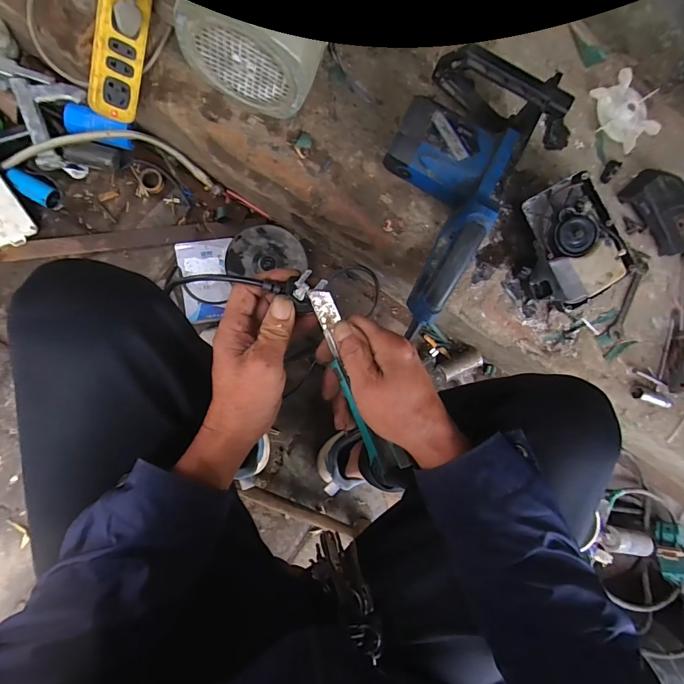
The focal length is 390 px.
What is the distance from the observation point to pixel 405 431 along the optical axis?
293mm

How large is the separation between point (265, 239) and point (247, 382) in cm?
50.5

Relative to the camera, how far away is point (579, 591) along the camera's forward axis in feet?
0.896

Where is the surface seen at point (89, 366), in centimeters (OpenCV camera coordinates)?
(-18.2, 1.8, 28.0)

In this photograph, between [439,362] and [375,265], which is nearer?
[375,265]

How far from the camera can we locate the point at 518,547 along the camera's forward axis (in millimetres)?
276

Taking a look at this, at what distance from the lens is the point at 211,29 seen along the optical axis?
0.452 meters

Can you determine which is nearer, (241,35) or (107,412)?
(107,412)

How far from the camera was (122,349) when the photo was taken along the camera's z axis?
0.282 meters

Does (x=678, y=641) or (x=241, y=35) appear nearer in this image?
(x=241, y=35)

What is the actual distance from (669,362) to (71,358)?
884 mm

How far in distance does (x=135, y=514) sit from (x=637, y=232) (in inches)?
34.11

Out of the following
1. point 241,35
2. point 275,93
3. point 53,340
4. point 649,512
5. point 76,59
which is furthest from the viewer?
point 649,512

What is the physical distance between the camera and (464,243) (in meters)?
0.526

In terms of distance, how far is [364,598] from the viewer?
1.234 ft

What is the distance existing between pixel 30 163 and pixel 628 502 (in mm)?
1370

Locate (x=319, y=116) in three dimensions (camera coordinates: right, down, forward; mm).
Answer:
(-36, -362, 623)

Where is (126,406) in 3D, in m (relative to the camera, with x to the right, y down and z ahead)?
(-0.161, 0.048, 0.289)

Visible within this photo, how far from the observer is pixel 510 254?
67.1 cm

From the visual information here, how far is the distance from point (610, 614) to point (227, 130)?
717 mm

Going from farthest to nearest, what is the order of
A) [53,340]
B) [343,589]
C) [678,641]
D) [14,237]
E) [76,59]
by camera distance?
1. [678,641]
2. [14,237]
3. [76,59]
4. [343,589]
5. [53,340]

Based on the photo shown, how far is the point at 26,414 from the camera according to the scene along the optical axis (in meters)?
0.285

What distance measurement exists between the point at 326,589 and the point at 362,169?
579 mm
